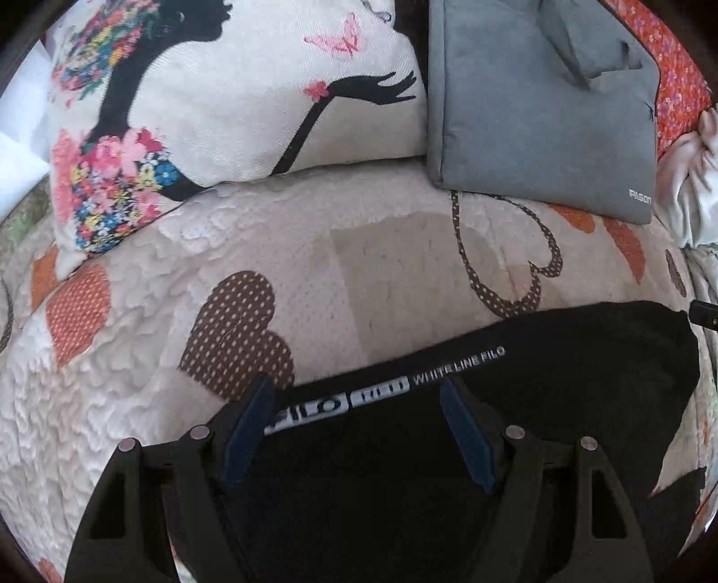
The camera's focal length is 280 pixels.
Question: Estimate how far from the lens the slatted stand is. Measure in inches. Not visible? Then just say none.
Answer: none

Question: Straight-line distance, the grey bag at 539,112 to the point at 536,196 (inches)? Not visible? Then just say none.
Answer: approx. 3.2 in

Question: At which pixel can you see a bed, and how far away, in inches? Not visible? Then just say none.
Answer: 135,381, 5.1 in

